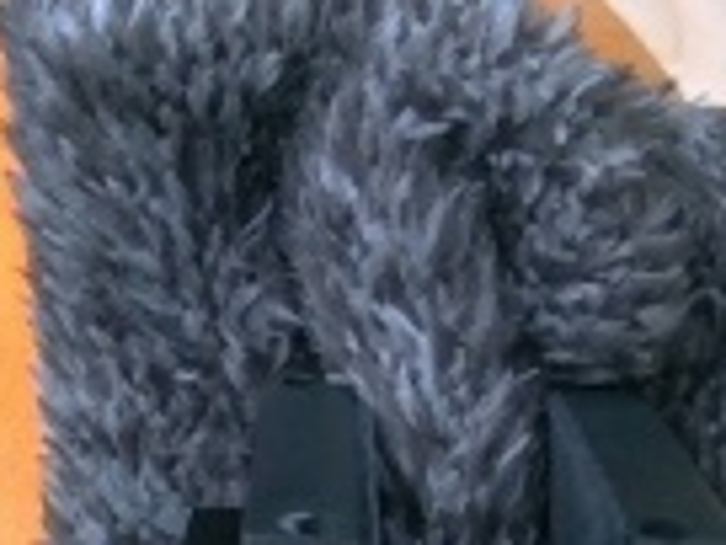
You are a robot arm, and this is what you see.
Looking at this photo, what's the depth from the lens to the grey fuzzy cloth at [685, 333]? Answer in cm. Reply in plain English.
Around 8.8 cm.

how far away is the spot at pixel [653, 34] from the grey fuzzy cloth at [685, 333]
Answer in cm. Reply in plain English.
It comes to 19.1 cm.

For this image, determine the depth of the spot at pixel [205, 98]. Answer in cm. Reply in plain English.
Estimated at 8.6 cm.

